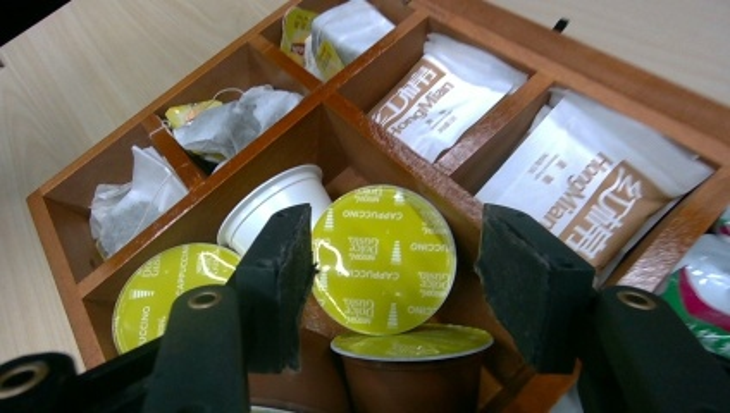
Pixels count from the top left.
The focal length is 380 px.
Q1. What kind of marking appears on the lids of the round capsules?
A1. Repeated white printed lettering

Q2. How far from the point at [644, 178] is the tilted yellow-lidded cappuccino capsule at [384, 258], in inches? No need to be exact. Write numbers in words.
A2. four inches

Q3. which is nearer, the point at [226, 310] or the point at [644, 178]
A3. the point at [226, 310]

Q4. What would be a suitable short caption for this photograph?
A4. Gripper over a box of drink supplies

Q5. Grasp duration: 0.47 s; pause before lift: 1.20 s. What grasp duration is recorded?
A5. The recorded grasp duration is 0.47 s.

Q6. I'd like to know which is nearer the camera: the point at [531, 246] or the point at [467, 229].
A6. the point at [531, 246]

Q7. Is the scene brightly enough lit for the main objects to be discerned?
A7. Yes, it is adequately lit

